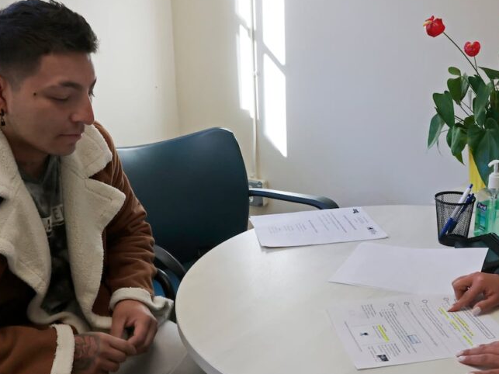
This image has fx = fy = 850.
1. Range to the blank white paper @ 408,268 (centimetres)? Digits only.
169.9
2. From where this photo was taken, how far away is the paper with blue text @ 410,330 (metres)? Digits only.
1.464
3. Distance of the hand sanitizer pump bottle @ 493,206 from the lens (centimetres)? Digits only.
186.9
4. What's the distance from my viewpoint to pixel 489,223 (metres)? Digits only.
1.887
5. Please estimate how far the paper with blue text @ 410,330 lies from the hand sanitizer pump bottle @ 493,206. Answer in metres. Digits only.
0.494
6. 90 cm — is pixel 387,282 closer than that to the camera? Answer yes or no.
No
